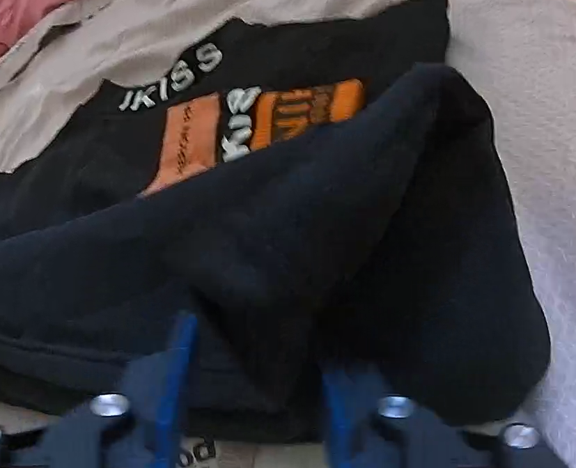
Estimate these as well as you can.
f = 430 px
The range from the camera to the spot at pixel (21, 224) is 27 centimeters.
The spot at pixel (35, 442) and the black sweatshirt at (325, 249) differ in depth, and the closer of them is the spot at pixel (35, 442).
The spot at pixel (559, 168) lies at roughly 14 centimeters from the camera.
